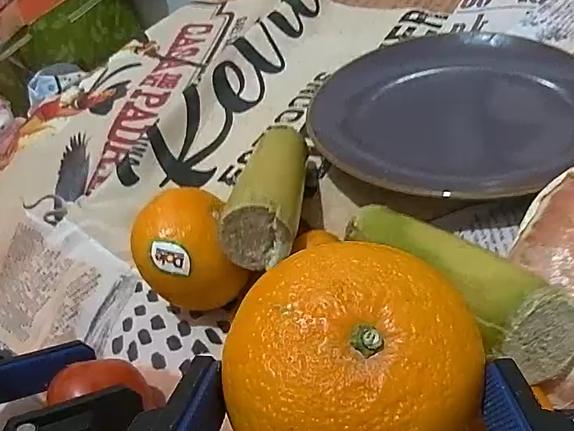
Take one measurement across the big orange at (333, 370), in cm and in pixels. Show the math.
Actual size ≈ 5.9 cm
Endpoints: (222, 370), (483, 370)
Apparent size = 483 - 222 = 261 px
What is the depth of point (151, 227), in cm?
20.4
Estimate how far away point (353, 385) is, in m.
0.094
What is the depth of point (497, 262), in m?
0.153
